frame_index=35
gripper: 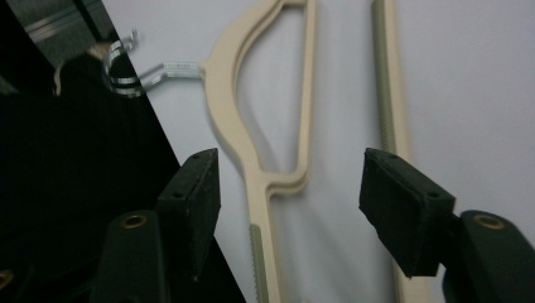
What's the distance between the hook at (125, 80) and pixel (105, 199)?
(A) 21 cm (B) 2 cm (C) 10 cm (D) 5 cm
(C) 10 cm
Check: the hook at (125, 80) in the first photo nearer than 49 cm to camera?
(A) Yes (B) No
(A) Yes
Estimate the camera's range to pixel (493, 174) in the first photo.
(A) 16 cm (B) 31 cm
(A) 16 cm
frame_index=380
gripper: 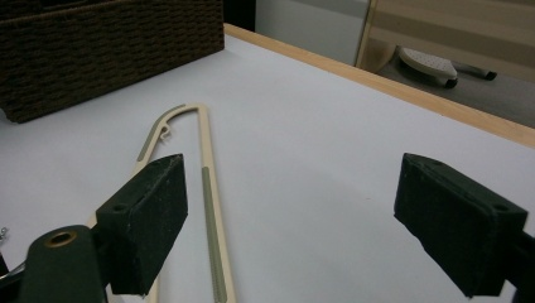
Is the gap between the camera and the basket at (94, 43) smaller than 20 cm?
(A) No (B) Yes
(A) No
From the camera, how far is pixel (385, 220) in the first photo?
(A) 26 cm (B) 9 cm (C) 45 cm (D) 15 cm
(B) 9 cm
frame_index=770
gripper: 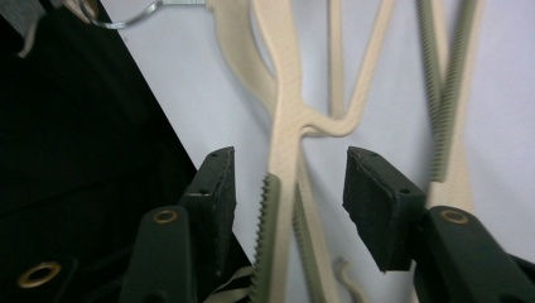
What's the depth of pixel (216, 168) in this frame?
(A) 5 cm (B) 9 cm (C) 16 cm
(B) 9 cm
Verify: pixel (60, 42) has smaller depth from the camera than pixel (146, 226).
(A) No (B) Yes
(A) No
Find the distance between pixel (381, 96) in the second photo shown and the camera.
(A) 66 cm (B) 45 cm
(B) 45 cm
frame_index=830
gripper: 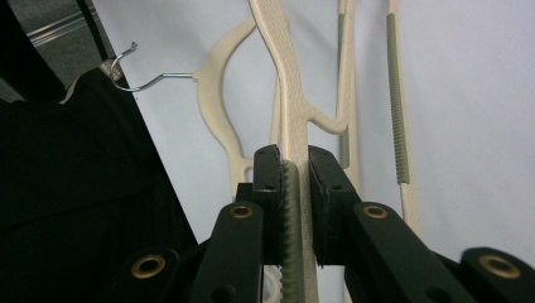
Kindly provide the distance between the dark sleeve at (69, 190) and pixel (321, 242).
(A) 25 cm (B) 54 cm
(A) 25 cm
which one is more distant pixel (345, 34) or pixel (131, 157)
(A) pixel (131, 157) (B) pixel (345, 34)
(A) pixel (131, 157)
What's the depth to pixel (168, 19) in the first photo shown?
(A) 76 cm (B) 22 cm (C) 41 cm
(B) 22 cm
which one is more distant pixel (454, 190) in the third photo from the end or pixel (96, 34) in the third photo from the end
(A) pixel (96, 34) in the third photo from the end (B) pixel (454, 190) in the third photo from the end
(A) pixel (96, 34) in the third photo from the end
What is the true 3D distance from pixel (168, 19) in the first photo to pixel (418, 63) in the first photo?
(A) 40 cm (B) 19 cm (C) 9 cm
(B) 19 cm
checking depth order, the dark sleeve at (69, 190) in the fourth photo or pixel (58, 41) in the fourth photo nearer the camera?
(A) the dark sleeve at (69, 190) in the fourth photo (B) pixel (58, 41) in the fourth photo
(A) the dark sleeve at (69, 190) in the fourth photo
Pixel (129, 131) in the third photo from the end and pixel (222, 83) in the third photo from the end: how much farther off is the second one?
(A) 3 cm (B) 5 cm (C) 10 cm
(C) 10 cm
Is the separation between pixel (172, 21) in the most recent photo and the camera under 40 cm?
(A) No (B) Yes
(B) Yes
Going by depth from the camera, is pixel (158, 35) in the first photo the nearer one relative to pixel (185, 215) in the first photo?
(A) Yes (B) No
(B) No
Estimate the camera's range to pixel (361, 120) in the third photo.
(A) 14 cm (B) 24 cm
(A) 14 cm
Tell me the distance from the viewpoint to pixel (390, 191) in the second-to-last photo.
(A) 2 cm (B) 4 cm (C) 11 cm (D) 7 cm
(D) 7 cm
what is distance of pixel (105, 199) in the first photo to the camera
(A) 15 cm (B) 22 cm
(B) 22 cm
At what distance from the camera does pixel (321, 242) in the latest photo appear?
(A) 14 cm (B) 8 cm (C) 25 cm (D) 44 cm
(B) 8 cm
